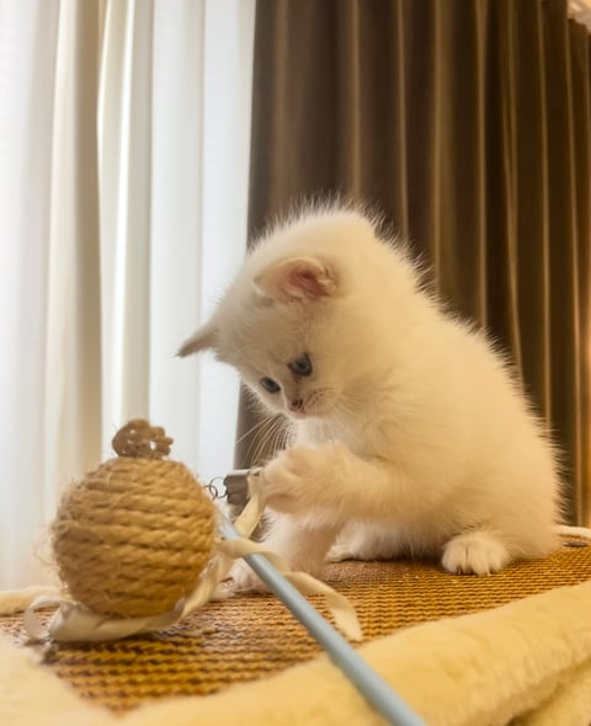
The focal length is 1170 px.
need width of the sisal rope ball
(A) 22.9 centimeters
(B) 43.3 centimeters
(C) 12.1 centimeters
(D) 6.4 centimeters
(D) 6.4 centimeters

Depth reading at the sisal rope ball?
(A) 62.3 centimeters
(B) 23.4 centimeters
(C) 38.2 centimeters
(C) 38.2 centimeters

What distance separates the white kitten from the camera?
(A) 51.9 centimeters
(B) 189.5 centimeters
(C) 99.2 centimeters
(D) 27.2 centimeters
(A) 51.9 centimeters

